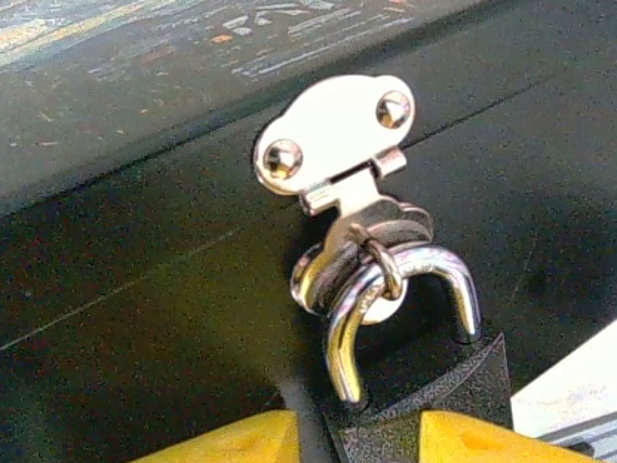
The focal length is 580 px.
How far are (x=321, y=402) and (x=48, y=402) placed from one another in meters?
0.04

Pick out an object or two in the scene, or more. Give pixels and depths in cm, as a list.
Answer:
- silver latch (334, 137): 7.0 cm

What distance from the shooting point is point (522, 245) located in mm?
101

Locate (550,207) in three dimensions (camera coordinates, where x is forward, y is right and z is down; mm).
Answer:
(100, 43, -4)

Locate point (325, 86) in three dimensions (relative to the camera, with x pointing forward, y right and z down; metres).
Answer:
(0.068, 0.002, -0.017)

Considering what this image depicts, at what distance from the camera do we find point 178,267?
0.232ft

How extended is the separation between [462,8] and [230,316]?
5.1 centimetres

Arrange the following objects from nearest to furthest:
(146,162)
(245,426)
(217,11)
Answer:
(146,162)
(245,426)
(217,11)

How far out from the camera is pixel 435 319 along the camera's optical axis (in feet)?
0.31

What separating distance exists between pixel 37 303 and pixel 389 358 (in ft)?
0.17

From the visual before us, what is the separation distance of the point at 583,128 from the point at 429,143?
0.112 feet

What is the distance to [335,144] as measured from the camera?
71 millimetres

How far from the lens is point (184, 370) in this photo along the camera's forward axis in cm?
7.8

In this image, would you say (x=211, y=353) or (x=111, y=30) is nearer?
(x=211, y=353)

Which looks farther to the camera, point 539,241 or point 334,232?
point 539,241

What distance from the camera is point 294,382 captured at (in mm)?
88

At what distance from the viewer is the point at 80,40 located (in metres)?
0.11

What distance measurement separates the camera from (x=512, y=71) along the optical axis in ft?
0.27
